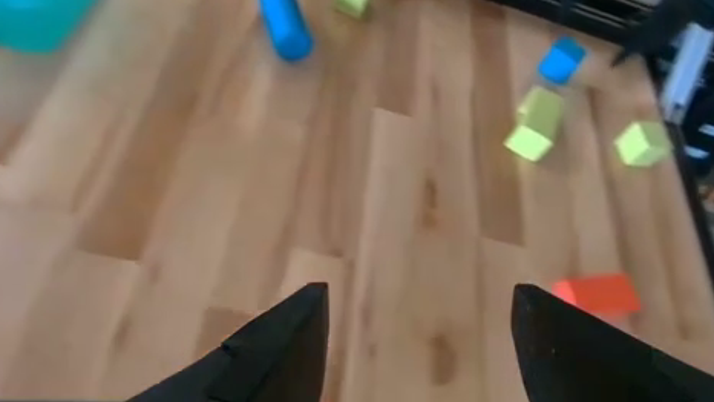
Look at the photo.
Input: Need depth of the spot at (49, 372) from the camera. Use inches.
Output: It's roughly 10.3 inches from the lens.
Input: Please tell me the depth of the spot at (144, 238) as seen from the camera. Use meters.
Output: Roughly 0.312 meters from the viewpoint.
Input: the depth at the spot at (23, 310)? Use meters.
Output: About 0.273 meters from the camera.
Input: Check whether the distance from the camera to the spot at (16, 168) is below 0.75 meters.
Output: yes
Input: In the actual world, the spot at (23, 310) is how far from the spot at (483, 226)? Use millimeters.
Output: 303 millimeters or so.
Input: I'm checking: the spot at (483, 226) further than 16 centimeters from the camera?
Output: yes
